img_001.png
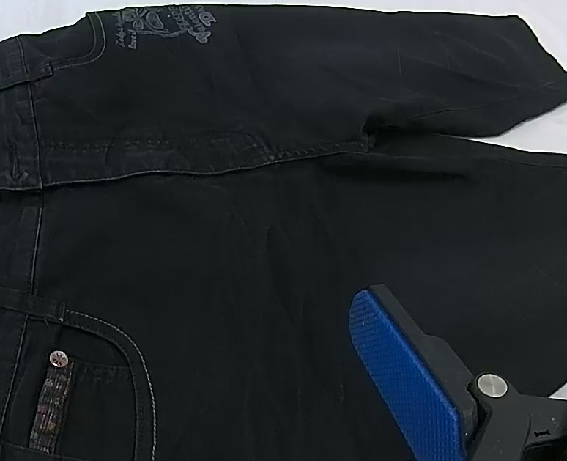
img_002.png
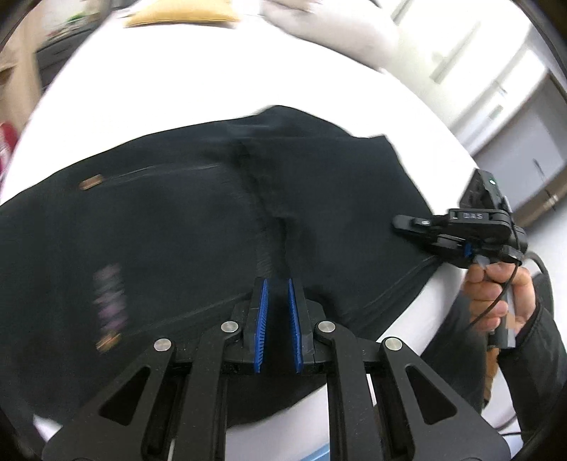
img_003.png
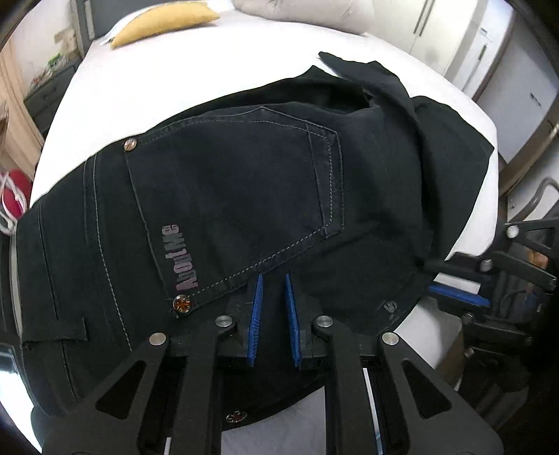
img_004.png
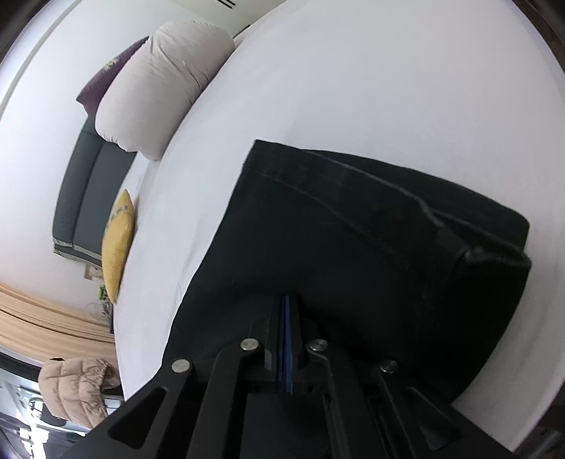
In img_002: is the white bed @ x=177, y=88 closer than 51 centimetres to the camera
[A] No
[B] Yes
[B] Yes
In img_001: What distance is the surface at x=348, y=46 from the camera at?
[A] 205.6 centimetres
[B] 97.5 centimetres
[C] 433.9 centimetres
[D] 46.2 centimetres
[D] 46.2 centimetres
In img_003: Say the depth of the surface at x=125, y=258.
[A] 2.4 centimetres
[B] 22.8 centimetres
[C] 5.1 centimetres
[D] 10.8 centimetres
[D] 10.8 centimetres
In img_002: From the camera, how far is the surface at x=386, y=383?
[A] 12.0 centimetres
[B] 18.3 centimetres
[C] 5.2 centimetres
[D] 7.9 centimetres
[C] 5.2 centimetres
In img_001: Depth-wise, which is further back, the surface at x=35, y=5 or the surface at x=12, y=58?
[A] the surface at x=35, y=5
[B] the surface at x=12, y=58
[A] the surface at x=35, y=5
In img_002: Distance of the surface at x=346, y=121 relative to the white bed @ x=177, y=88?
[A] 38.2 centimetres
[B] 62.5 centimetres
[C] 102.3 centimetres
[A] 38.2 centimetres
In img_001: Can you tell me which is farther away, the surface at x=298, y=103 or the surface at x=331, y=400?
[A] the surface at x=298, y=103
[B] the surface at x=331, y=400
[A] the surface at x=298, y=103
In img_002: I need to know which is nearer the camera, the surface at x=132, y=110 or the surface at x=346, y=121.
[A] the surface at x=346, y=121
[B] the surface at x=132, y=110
[B] the surface at x=132, y=110
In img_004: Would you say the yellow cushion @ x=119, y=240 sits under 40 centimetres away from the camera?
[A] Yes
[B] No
[B] No
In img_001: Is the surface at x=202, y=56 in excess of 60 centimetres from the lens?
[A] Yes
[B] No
[B] No
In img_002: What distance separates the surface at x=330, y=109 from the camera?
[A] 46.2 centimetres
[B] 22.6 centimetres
[A] 46.2 centimetres
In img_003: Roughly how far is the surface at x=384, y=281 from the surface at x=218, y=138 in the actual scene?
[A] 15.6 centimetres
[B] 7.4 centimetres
[A] 15.6 centimetres
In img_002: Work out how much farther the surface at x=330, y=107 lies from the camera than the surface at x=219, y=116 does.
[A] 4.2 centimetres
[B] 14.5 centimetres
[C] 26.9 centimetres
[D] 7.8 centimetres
[B] 14.5 centimetres
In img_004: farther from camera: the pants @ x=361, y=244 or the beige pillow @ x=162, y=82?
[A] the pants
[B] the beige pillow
[B] the beige pillow
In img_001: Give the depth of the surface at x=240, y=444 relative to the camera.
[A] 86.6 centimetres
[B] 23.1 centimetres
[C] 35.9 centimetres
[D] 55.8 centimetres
[B] 23.1 centimetres
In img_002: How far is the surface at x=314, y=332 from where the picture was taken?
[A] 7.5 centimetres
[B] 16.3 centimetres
[A] 7.5 centimetres
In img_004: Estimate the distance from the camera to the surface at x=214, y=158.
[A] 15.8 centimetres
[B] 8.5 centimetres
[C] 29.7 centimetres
[C] 29.7 centimetres
